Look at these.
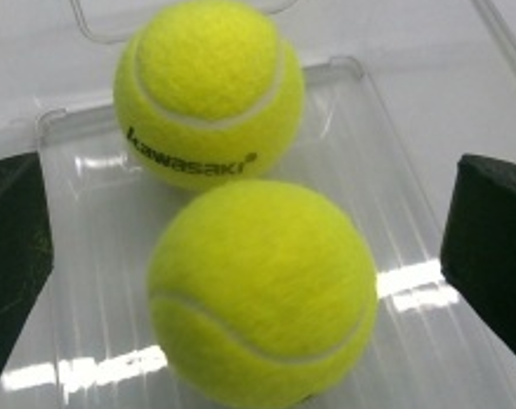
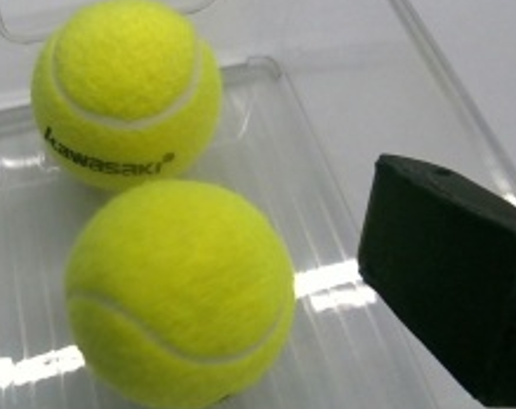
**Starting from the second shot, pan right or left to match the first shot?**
left

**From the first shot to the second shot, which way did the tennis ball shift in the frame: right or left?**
left

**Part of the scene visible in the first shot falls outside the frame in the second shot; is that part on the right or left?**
left

